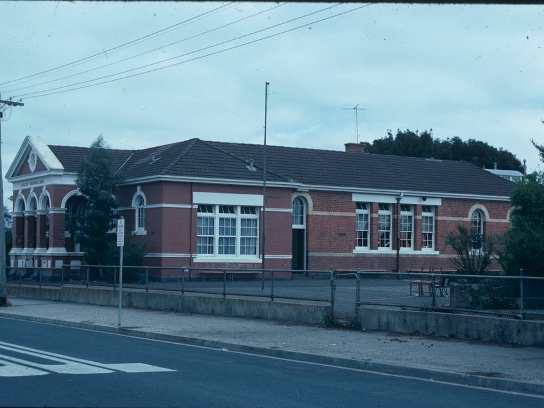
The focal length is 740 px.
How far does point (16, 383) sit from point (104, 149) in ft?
94.2

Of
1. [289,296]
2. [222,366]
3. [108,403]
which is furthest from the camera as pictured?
[289,296]

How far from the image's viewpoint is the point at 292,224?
130ft

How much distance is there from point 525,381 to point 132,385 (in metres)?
5.83

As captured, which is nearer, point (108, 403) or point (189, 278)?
point (108, 403)

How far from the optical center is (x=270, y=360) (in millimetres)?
14211

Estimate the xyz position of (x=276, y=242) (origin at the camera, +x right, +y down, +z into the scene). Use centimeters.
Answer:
(22, 203, 3875)

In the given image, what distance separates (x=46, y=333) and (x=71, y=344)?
2.72 m

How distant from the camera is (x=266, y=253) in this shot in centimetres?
3847

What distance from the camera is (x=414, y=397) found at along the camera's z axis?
10.2 metres

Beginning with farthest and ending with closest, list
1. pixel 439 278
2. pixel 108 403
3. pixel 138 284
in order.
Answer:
pixel 138 284, pixel 439 278, pixel 108 403

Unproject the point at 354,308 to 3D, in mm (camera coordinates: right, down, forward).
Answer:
(2093, 2647, 18823)

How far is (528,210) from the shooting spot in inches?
739

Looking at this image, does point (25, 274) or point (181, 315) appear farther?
point (25, 274)

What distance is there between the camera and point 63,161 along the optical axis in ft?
135

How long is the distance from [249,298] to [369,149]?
5787 cm

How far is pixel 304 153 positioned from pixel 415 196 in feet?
23.4

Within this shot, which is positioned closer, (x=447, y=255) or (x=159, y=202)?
(x=159, y=202)

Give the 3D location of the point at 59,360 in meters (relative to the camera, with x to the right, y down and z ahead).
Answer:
(-3.76, 2.77, 13.12)

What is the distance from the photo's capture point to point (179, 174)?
119 feet

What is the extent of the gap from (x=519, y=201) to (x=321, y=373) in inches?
347

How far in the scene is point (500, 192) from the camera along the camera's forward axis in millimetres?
47243

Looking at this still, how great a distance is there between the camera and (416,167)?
155ft
